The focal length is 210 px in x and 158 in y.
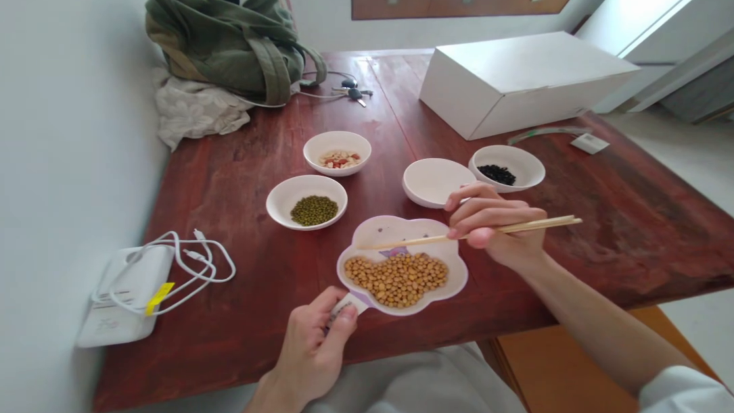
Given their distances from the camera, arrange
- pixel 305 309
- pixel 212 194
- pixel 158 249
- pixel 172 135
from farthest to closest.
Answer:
pixel 172 135 > pixel 212 194 > pixel 158 249 > pixel 305 309

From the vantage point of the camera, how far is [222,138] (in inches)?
17.54

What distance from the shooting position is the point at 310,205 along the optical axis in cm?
35.7

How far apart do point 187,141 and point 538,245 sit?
0.630 m

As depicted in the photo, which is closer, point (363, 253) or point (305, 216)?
point (363, 253)

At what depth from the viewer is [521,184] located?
393 mm

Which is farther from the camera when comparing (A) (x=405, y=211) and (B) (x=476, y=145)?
(B) (x=476, y=145)

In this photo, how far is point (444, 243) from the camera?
0.851 feet

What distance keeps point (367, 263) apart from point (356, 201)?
15.9 cm

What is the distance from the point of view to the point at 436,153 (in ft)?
1.495

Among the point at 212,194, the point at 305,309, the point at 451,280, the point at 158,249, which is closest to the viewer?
the point at 305,309

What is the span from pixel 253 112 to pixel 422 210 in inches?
19.18

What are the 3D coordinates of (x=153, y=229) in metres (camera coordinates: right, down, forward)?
(-0.355, 0.052, 0.347)

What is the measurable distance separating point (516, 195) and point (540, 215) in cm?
24.1

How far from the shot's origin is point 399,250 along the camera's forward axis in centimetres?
27.7

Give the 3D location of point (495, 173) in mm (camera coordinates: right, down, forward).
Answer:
(242, -82, 411)

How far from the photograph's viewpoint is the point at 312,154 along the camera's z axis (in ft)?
1.283

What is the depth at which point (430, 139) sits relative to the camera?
0.479m

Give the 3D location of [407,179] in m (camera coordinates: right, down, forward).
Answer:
(0.064, -0.057, 0.343)

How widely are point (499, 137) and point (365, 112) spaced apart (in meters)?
0.318

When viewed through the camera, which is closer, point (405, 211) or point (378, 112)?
point (405, 211)

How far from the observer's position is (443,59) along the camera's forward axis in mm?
437

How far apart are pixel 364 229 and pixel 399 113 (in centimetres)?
44.0
